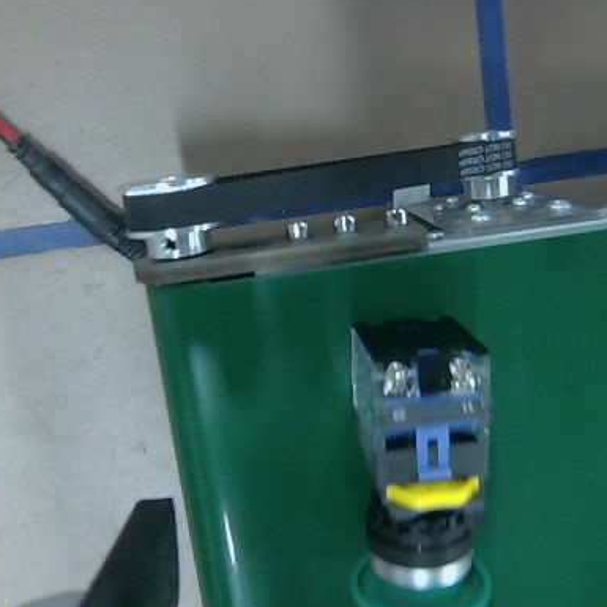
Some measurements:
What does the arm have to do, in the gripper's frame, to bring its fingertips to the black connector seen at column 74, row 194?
Estimate: 4.1in left, 2.6in up and 4.0in forward.

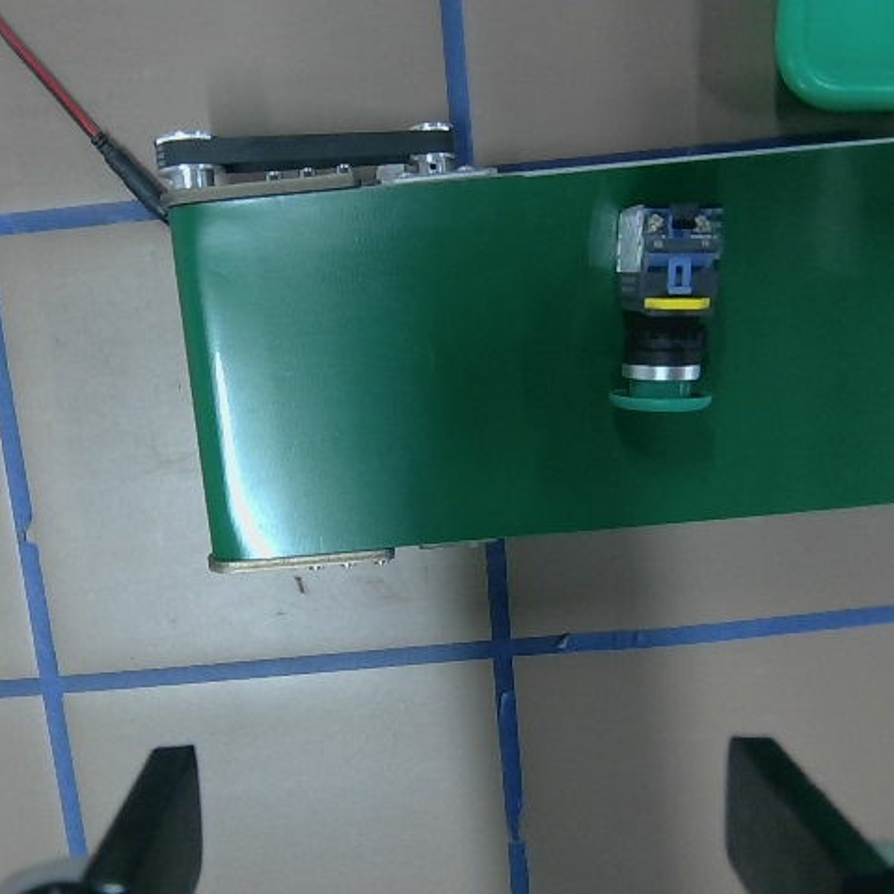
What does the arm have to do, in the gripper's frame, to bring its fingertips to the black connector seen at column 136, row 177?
Estimate: 5.3in left, 6.2in up and 10.5in forward.

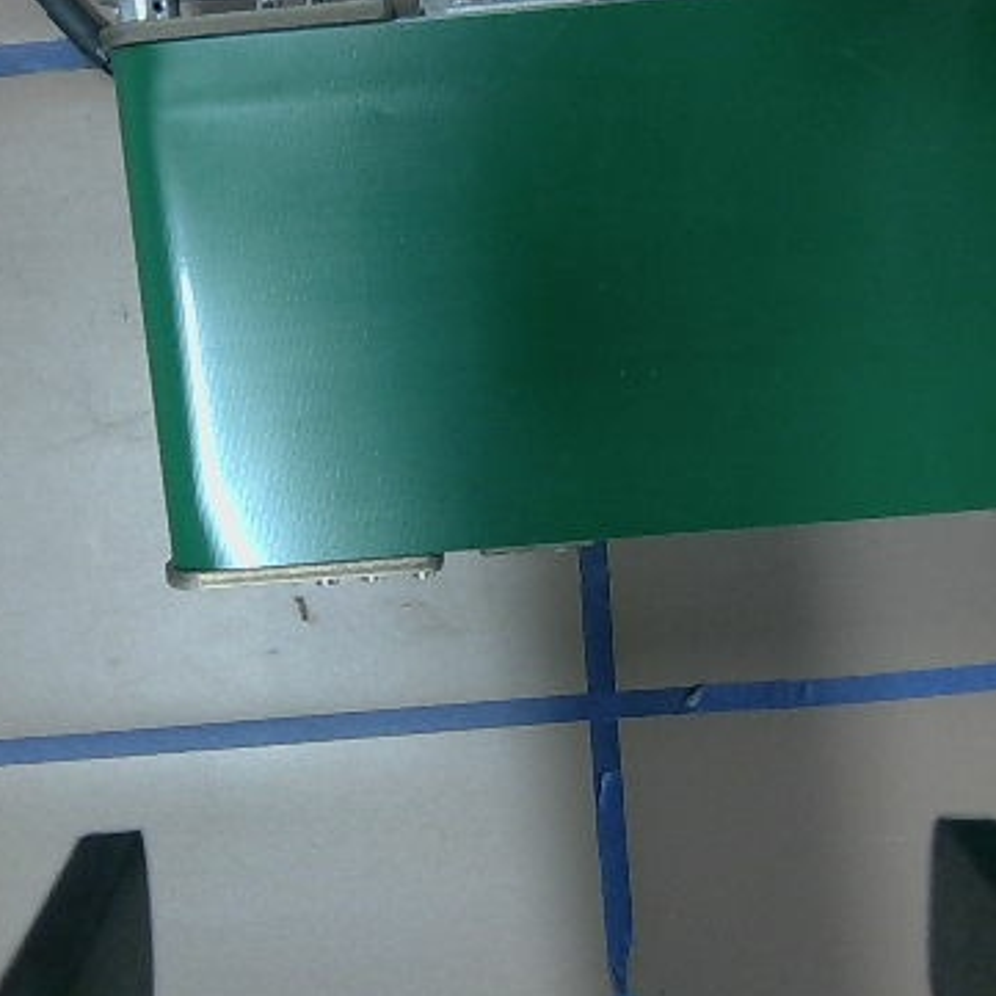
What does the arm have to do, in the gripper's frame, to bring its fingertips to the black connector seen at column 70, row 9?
Estimate: 5.1in left, 6.0in up and 10.6in forward.

